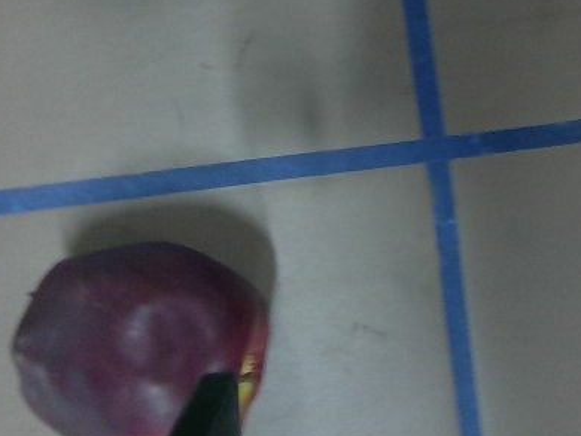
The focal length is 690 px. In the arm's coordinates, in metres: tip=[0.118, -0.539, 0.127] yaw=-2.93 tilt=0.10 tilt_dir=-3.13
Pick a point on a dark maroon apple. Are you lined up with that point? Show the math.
Dark maroon apple: at (124, 326)
Going straight down, the gripper lands at: (391, 233)
Error right in the image ≈ -0.092 m
Error up in the image ≈ -0.011 m
Image right, in the arm's axes = (cos(yaw), sin(yaw)) = (cos(-2.93), sin(-2.93)) = (-0.978, -0.210)
Image up, in the arm's axes = (-sin(yaw), cos(yaw)) = (0.210, -0.978)
Move = error right × image right + error up × image up = -0.092 × (-0.978, -0.210) + (-0.011) × (0.210, -0.978) = (0.088, 0.030) m
Target = tip + move = (0.118, -0.539) + (0.088, 0.030) = (0.206, -0.509) m
Distance to move = √(0.088² + 0.030²) = 0.093 m
Lined up (within 0.02 m)? 0.093 ≥ 0.02, so no
